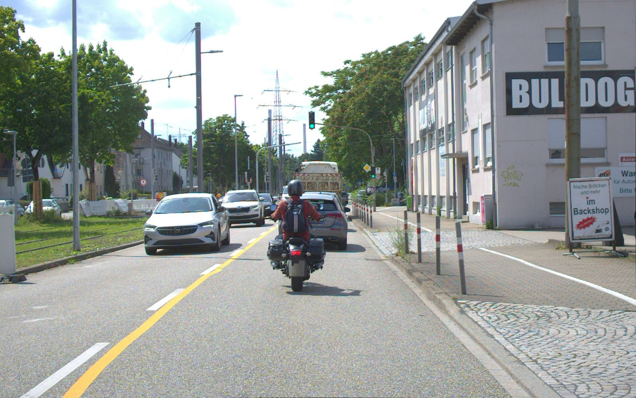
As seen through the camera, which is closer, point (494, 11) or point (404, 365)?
point (404, 365)

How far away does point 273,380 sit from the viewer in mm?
8839

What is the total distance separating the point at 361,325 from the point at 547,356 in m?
2.93

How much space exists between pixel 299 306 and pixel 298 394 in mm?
6131

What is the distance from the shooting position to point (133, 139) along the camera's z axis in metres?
79.4

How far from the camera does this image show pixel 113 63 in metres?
78.1

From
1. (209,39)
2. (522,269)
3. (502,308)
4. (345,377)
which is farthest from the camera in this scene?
(209,39)

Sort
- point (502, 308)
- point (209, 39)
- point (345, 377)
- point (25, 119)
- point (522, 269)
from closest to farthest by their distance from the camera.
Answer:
point (345, 377), point (502, 308), point (522, 269), point (209, 39), point (25, 119)

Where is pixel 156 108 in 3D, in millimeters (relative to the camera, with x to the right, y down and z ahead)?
(-10937, -5906, 77943)

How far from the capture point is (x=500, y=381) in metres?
8.86

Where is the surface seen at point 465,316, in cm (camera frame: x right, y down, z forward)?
(172, 139, 1310)

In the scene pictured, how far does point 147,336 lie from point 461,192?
4095 cm

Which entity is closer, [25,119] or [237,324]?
[237,324]

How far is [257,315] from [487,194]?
98.3 feet

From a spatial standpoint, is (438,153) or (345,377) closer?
(345,377)

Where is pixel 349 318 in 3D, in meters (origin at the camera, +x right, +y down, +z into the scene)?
(0.39, 1.42, 13.18)

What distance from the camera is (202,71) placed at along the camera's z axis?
190 feet

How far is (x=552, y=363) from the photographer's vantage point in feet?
31.2

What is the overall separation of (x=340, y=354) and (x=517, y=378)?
1785mm

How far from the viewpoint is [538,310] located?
13276 mm

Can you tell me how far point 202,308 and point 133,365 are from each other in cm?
430

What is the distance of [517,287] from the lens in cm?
1585

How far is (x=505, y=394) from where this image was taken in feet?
27.6
